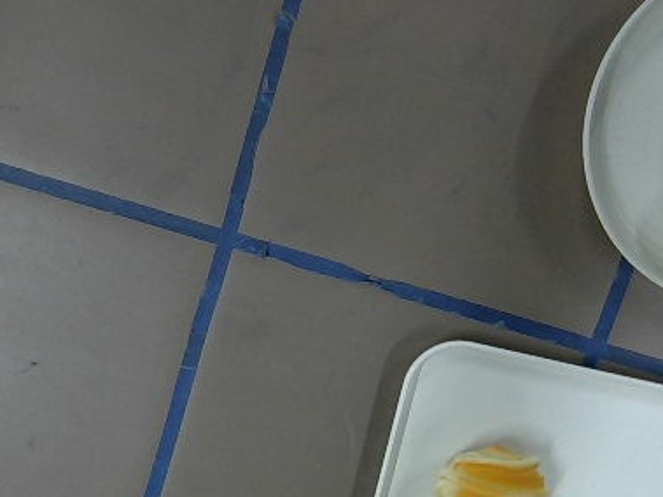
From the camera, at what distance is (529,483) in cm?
48.2

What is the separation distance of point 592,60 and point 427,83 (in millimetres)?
96

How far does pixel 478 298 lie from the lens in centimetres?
50.2

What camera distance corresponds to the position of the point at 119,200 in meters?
0.49

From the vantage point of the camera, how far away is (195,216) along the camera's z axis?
48.9cm

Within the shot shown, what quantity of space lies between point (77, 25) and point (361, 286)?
0.23 meters

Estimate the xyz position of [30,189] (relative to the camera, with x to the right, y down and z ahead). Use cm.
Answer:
(-18.0, -3.5, 48.4)

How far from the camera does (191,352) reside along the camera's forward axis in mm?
498

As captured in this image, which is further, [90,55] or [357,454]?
[357,454]

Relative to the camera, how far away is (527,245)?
49.9 cm

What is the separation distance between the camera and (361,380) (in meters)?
0.50

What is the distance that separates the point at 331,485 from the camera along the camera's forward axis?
1.676ft

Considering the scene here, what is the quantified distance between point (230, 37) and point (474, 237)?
18.6 centimetres

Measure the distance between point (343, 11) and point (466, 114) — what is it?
93mm

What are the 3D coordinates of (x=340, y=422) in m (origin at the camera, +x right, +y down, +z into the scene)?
(0.006, 0.110, 0.507)

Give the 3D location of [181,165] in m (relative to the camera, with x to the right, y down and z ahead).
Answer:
(-0.090, -0.049, 0.486)

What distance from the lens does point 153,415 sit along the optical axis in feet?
1.65

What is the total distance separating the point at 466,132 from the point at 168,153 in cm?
17.6

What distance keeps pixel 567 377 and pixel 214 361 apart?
219 mm
